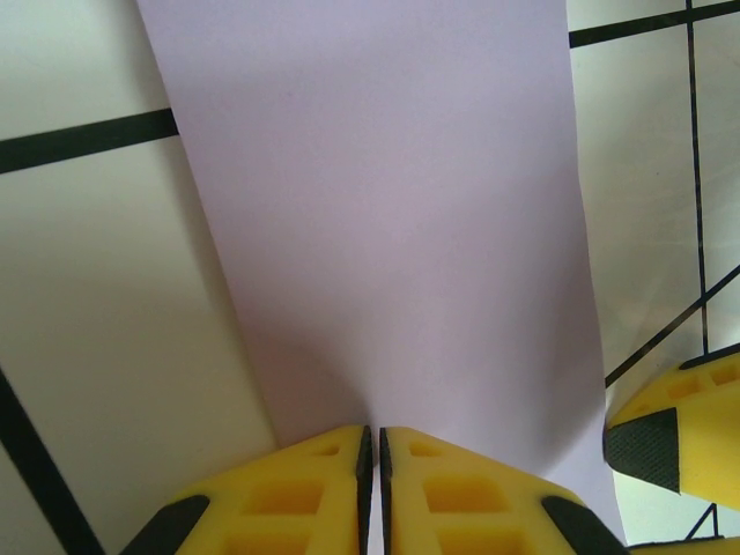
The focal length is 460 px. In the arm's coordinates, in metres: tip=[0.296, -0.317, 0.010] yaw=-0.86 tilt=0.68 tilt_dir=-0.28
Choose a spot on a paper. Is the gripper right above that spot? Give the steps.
Paper: pixel (382, 147)
Where the gripper would land: (369, 442)
Offset right in the picture ≈ 0.002 m
Offset up in the picture ≈ 0.060 m
Picture right, in the arm's axes = (cos(yaw), sin(yaw)) = (cos(-0.86), sin(-0.86)) = (0.652, -0.758)
Picture up, in the arm's axes = (-sin(yaw), cos(yaw)) = (0.758, 0.652)
Move = offset right * picture right + offset up * picture up = 0.002 * (0.652, -0.758) + 0.060 * (0.758, 0.652) = (0.047, 0.038) m
Goal = tip + move = (0.296, -0.317) + (0.047, 0.038) = (0.343, -0.279) m
Distance to move = sqrt(0.047^2 + 0.038^2) = 0.060 m
Lined up (within 0.02 m)? 0.060 >= 0.02, so no
